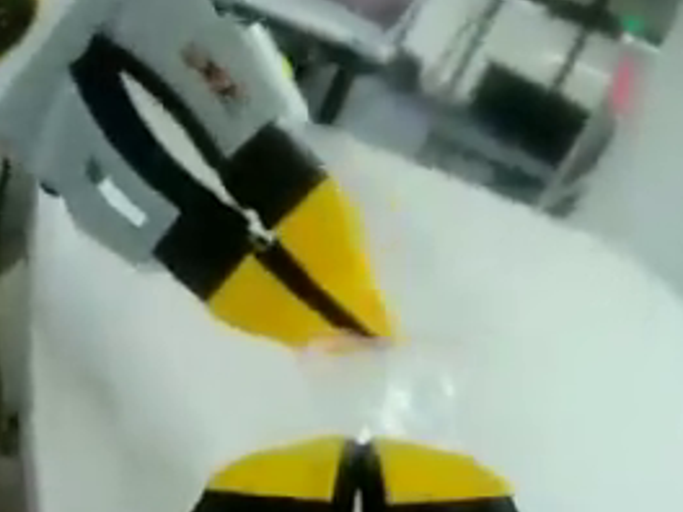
Q: Hey, which is nearer the camera, the spot at [526, 435] or the spot at [619, 184]? Return JSON.
A: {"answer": "spot at [526, 435]"}
Q: How far is the spot at [208, 376] away from the spot at [363, 327] (cm)? Return JSON.
A: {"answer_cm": 9.0}
Q: Depth reading at the spot at [208, 376] (cm)? Return JSON.
A: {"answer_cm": 21.6}
Q: Need depth of the spot at [642, 146] from the camera. Give it in cm. Return JSON.
A: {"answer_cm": 250.0}
